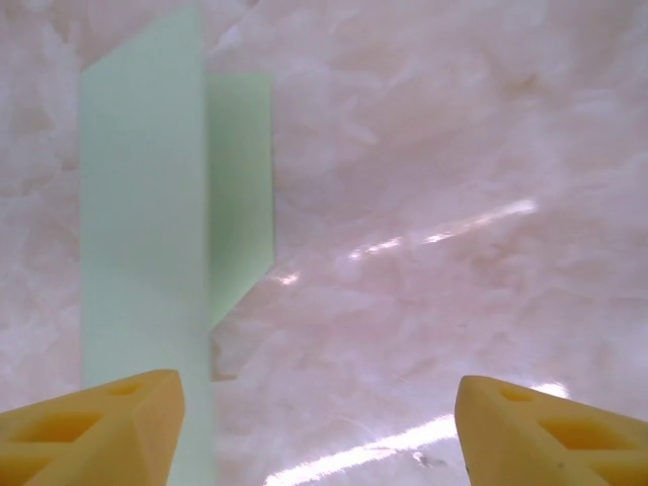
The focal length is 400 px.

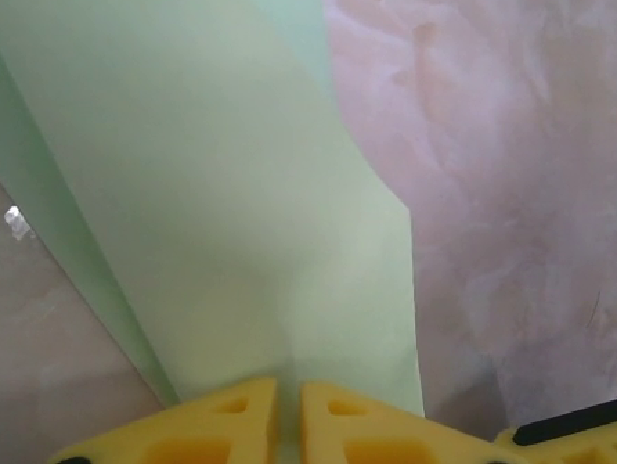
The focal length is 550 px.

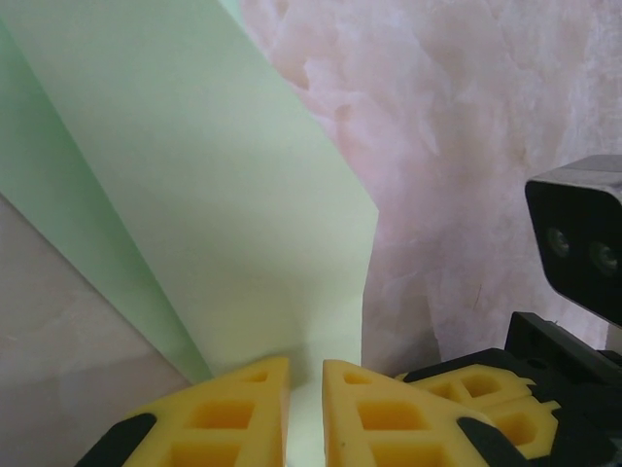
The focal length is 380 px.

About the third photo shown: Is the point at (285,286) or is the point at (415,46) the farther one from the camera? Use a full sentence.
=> Measured from the camera, the farther of the point at (285,286) and the point at (415,46) is the point at (415,46).
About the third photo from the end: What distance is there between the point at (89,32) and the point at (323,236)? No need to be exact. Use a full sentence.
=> A straight line from the point at (89,32) to the point at (323,236) would be 15cm long.
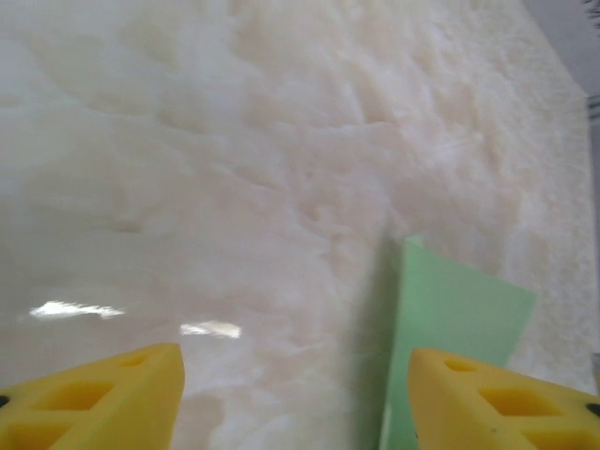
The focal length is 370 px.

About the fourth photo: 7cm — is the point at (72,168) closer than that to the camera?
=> No.
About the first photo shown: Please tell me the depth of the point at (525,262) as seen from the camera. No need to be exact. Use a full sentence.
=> The camera depth at the point at (525,262) is 20cm.
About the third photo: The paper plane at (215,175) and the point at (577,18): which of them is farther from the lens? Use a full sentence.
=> Between the paper plane at (215,175) and the point at (577,18), the greater distance from the camera belongs to the point at (577,18).
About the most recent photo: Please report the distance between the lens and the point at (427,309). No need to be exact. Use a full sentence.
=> From the lens, the point at (427,309) is about 23cm away.
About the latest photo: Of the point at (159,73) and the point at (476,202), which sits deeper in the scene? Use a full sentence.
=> Out of the point at (159,73) and the point at (476,202), the one further from the camera is the point at (476,202).
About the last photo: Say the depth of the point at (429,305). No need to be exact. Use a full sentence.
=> The distance from the camera to the point at (429,305) comes out to 23cm.
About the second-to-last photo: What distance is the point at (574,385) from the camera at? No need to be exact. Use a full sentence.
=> The point at (574,385) is at a depth of 10cm.
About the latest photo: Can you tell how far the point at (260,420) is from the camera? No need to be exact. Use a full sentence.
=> By my estimate, the point at (260,420) is 16cm from the camera.
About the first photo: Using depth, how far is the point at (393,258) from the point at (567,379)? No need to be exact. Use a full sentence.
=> The Euclidean distance from the point at (393,258) to the point at (567,379) measures 11cm.
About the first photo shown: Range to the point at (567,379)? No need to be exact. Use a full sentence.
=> In camera coordinates, the point at (567,379) has a depth of 20cm.
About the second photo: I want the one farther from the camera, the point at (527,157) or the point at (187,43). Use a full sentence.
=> Between the point at (527,157) and the point at (187,43), the one lying at greater depth is the point at (527,157).
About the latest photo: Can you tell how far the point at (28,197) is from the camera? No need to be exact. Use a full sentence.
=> Along the camera's viewing axis, the point at (28,197) is 11cm out.
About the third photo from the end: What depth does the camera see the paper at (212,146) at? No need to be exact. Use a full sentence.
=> The camera sees the paper at (212,146) at a depth of 9cm.
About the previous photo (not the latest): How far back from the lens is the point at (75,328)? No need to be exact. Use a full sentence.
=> The camera sees the point at (75,328) at a depth of 8cm.
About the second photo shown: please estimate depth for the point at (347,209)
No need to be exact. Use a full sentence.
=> The distance from the camera to the point at (347,209) is 11cm.
